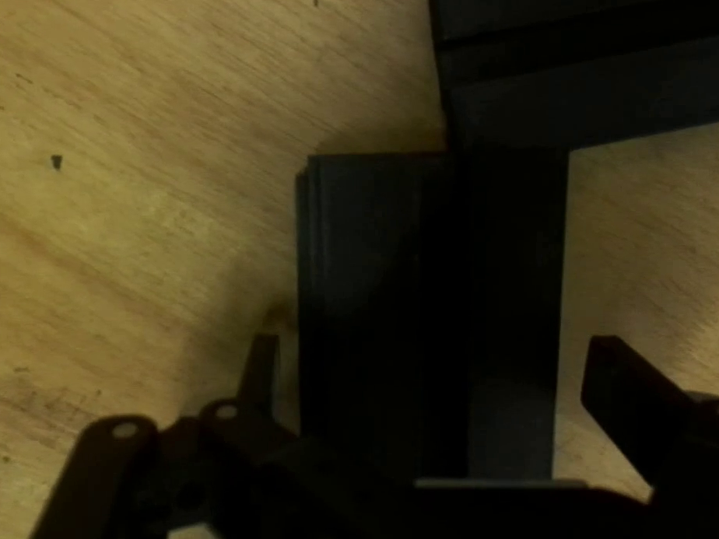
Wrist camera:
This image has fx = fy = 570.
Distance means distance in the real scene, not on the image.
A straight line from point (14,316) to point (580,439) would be 21 centimetres long.
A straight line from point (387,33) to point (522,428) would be 13 centimetres long.
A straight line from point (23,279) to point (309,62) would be 12 centimetres long.
